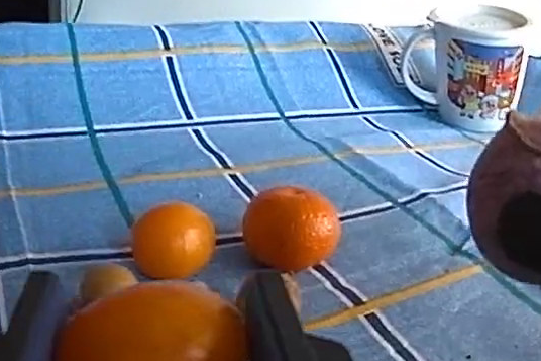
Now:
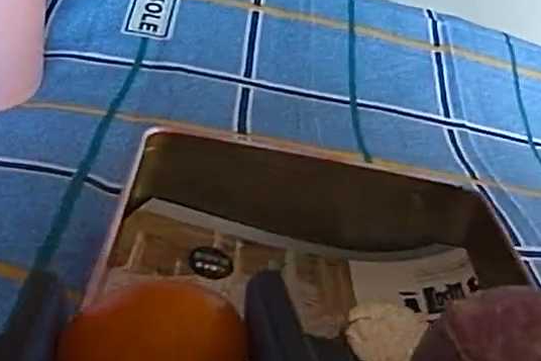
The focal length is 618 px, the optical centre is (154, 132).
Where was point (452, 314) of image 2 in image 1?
moved
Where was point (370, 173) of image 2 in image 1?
out of view
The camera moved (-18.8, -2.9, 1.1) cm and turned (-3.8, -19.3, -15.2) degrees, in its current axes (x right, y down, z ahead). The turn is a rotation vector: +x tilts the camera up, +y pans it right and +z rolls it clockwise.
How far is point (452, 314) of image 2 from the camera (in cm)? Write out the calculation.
In image 1: it moved, so can't triangulate
Depth by eye ~ 10.6 cm
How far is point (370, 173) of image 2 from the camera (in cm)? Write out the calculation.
In image 1: out of view, so can't triangulate
Depth by eye ~ 24.6 cm
